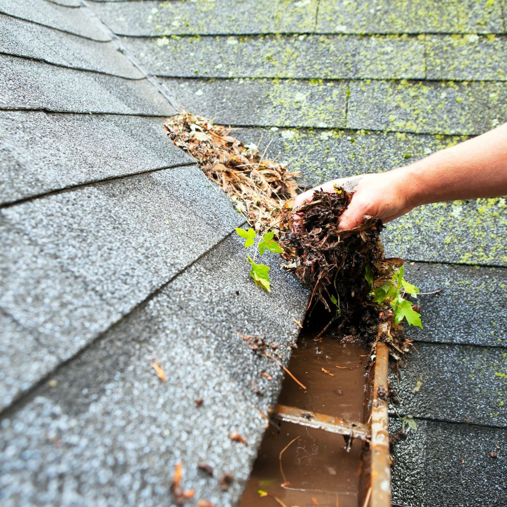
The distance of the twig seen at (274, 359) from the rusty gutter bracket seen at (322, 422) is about 8.4 cm.
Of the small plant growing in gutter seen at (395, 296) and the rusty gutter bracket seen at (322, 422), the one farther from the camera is the small plant growing in gutter.
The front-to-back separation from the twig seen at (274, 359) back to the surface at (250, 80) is 49.9 cm.
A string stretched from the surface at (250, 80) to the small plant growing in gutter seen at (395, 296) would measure 51.4 cm.
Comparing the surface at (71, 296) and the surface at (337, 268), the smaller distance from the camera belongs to the surface at (71, 296).
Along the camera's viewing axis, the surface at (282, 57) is 114.6 cm out.
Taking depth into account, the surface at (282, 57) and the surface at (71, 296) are 74.2 cm apart.
